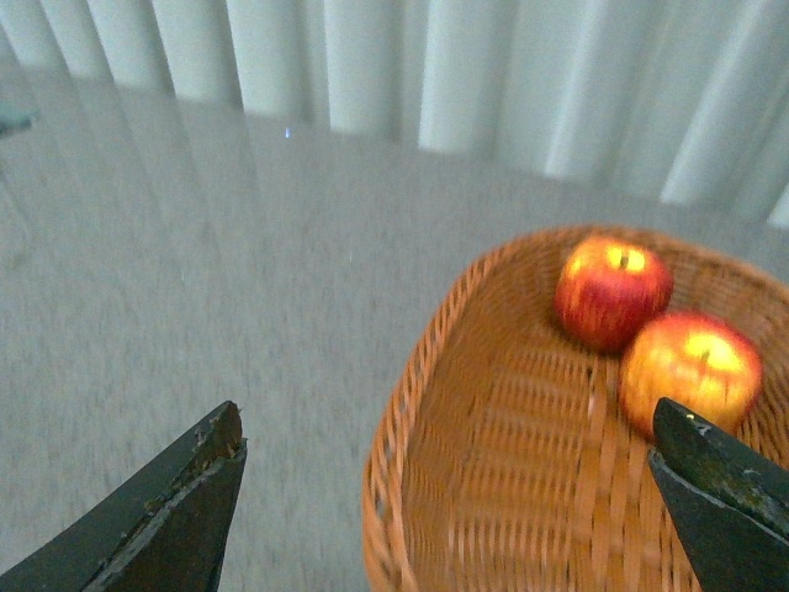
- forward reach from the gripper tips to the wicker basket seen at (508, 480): 10.7 centimetres
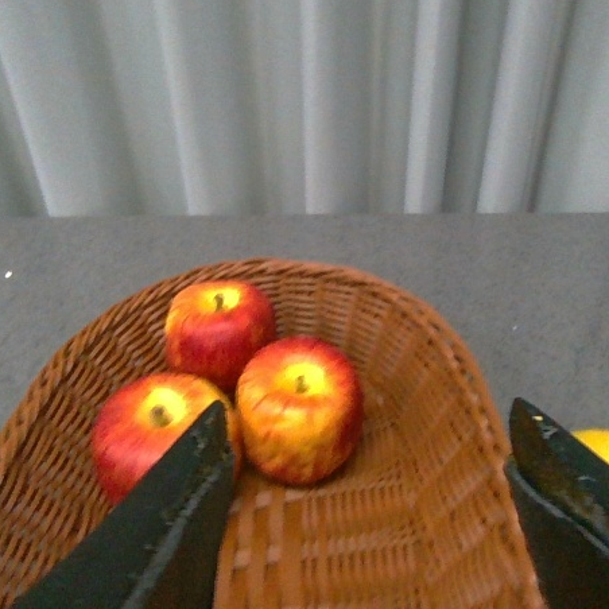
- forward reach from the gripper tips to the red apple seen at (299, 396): 12.5 centimetres
